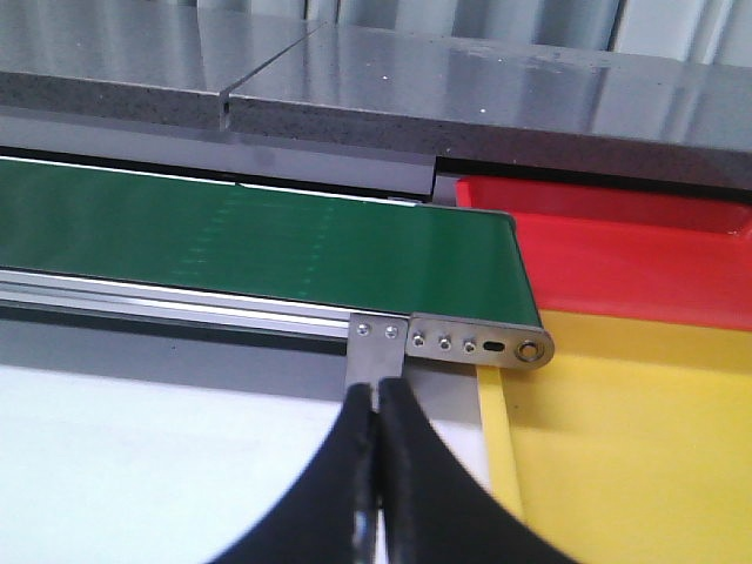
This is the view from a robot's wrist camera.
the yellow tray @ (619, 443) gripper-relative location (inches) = right: 5.5 / down: 5.7 / forward: 7.3
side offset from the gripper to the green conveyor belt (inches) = left: 7.8
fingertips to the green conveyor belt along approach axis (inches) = 10.6
